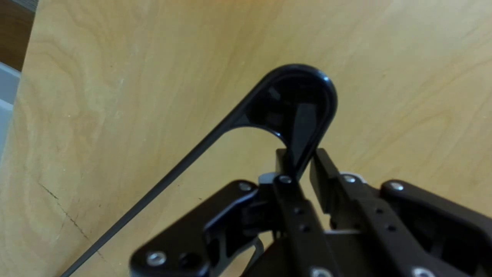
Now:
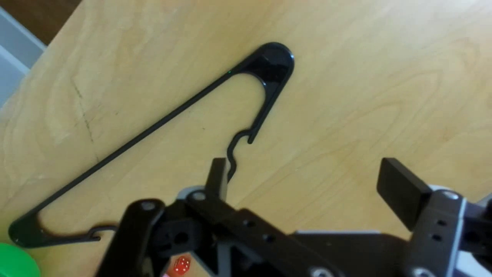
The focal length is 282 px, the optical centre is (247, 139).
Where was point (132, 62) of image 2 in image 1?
[95, 150]
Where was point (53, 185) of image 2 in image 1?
out of view
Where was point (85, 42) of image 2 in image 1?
[36, 141]
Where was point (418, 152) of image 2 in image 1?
[485, 166]
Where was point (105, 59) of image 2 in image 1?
[65, 153]
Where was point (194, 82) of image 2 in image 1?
[173, 153]
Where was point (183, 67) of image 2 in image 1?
[153, 140]
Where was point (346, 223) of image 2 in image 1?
hidden
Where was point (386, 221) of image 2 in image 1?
hidden
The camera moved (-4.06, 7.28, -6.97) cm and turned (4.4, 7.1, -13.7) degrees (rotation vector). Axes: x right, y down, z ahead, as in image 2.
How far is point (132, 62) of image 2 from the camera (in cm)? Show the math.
Same point in image 1: (95, 150)
Lens distortion: small
With the camera's turn undone = (95, 150) rotated by (-4.4, -7.1, 13.7) degrees = (46, 130)
Parallax in x = 46 − 132 = -86 px
Pixels from centre = 46 − 247 = -201 px
Depth = (focal length × move right − pixels from centre × move ahead) ÷ parallax = (282 × (-4.06) − (-201) × (-6.97)) ÷ (-86) = (-1144.92 − 1400.97) ÷ (-86) = -2545.89 ÷ (-86) = 29.6 cm
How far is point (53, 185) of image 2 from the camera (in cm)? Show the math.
Same point in image 1: out of view, so can't triangulate
Estimated depth ≈ 34.8 cm
